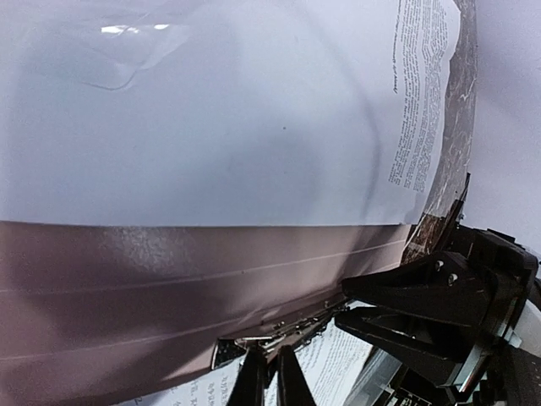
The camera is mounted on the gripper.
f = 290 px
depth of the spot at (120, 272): 2.3 inches
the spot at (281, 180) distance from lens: 3.6 inches
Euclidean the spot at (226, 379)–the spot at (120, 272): 2.7 inches
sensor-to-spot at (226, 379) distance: 3.9 inches
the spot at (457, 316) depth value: 4.4 inches
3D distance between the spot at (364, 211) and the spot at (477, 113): 23.0 inches
